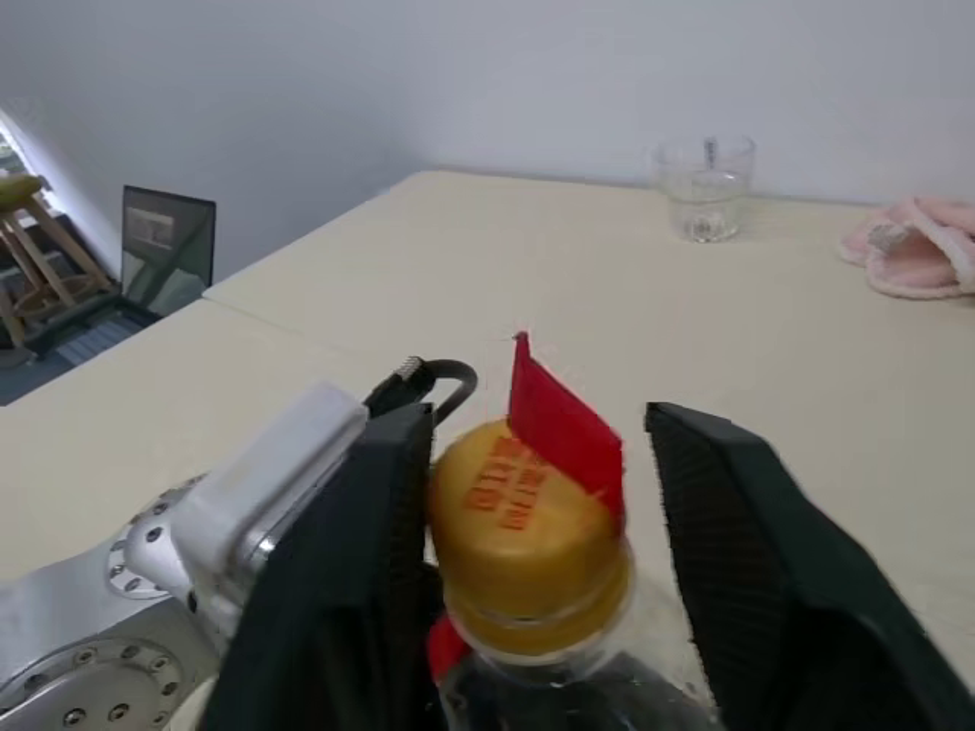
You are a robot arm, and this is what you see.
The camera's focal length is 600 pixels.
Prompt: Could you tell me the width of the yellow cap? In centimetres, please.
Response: roughly 3.3 cm

